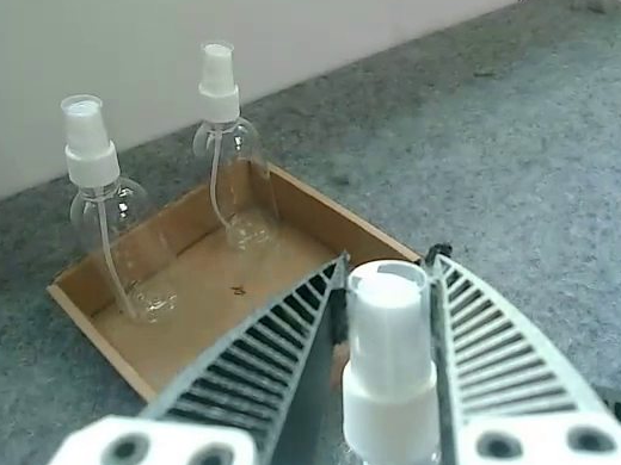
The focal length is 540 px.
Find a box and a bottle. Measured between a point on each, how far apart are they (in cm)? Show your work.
Box: pixel (148, 354), depth ~ 32.4 cm
Bottle: pixel (228, 143), depth ~ 32.6 cm
Offset in the image plane ~ 13.5 cm
Depth offset = 32.6 - 32.4 = 0.2 cm
Total distance = sqrt(offset in the image plane**2 + depth offset**2) = sqrt(13.5**2 + 0.2**2) = 13.5 cm
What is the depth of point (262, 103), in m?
0.525
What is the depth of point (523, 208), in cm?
41.5
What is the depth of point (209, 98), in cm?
30.2
